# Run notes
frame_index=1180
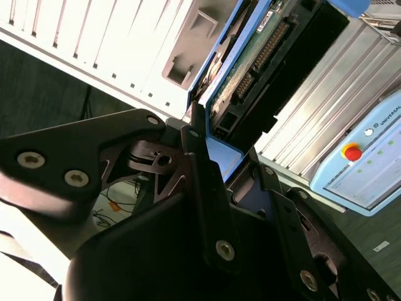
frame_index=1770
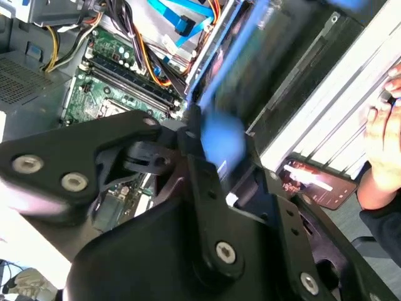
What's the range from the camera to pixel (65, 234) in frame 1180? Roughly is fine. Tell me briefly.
About 7 centimeters from the camera.
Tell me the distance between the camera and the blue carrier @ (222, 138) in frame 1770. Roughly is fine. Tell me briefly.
Its depth is about 16 centimeters.
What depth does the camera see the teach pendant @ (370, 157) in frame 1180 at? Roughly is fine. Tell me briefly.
Approximately 53 centimeters.
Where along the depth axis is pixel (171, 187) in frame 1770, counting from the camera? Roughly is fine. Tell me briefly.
10 centimeters from the camera.
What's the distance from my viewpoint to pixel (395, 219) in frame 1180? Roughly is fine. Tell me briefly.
Pixel (395, 219) in frame 1180 sits about 180 centimeters away.
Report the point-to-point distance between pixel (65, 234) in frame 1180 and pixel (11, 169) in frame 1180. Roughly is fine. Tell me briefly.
That's roughly 2 centimeters.
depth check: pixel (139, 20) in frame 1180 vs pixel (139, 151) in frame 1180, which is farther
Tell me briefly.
Pixel (139, 20) in frame 1180 is further away.
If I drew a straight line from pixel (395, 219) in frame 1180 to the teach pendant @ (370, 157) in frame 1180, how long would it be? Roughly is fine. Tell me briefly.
About 173 centimeters.
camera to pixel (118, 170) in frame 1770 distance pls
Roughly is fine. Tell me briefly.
About 10 centimeters from the camera.
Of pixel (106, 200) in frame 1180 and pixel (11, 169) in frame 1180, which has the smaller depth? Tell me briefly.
The nearer one is pixel (11, 169) in frame 1180.
